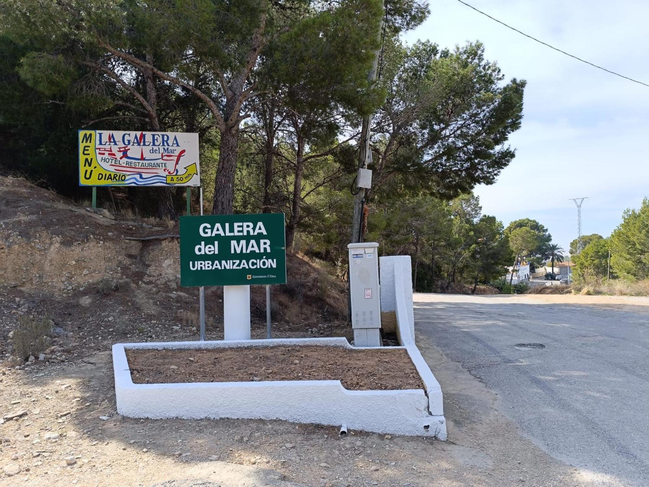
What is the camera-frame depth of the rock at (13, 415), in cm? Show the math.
Opposite edges: (2, 419), (27, 411)
Physical size across the view ≈ 26.8 cm
Size in pixels = √((27 - 2)² + (419 - 411)²) = 26 px
Focal length ≈ 520 px
Distance = focal length × physical size / size in pixels = 520 × 26.8 / 26 = 536.0 cm
